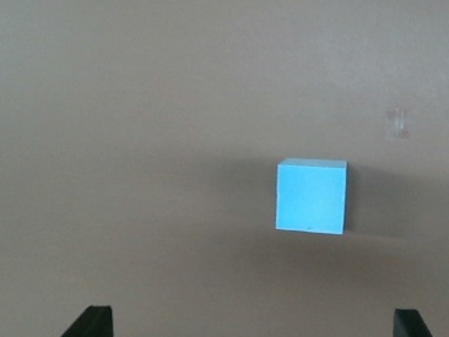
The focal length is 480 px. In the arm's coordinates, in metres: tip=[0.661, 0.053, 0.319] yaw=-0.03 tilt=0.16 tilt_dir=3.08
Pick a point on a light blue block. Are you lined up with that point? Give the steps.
Light blue block: pixel (312, 184)
Going straight down, the gripper lands at: (322, 177)
Gap right in the image ≈ -0.010 m
Gap up in the image ≈ -0.006 m
Image right, in the arm's axes = (cos(yaw), sin(yaw)) = (cos(-0.03), sin(-0.03)) = (1.000, -0.030)
Image up, in the arm's axes = (-sin(yaw), cos(yaw)) = (0.030, 1.000)
Move = gap right × image right + gap up × image up = -0.010 × (1.000, -0.030) + (-0.006) × (0.030, 1.000) = (-0.010, -0.006) m
New position = tip + move = (0.661, 0.053) + (-0.010, -0.006) = (0.651, 0.047) m
Distance to move = √((-0.010)² + (-0.006)²) = 0.012 m
Lined up (within 0.02 m)? 0.012 < 0.02, so yes
